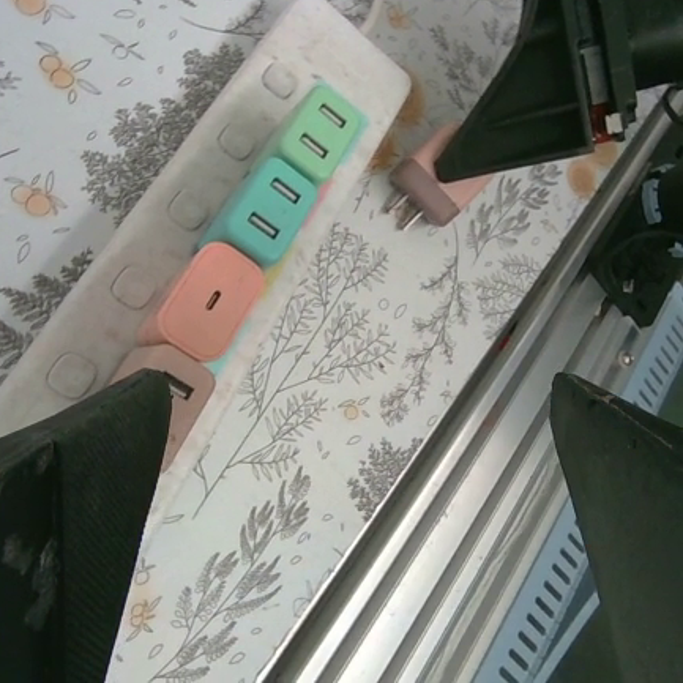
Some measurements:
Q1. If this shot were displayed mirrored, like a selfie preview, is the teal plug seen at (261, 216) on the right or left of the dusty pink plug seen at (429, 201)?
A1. right

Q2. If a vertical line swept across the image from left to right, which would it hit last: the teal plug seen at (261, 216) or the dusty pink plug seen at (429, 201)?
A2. the dusty pink plug

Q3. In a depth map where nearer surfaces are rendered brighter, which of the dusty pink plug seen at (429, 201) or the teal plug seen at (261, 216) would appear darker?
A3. the dusty pink plug

